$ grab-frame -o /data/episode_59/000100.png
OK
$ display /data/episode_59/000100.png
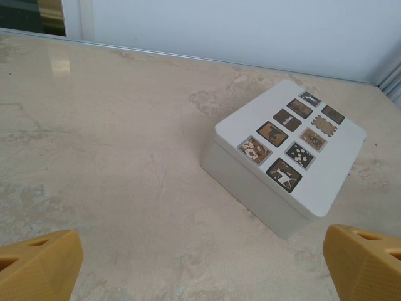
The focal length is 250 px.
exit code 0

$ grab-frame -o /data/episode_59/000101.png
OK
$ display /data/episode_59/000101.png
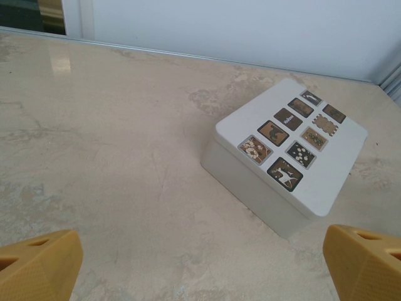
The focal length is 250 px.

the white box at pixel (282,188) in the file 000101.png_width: 178 millimetres.
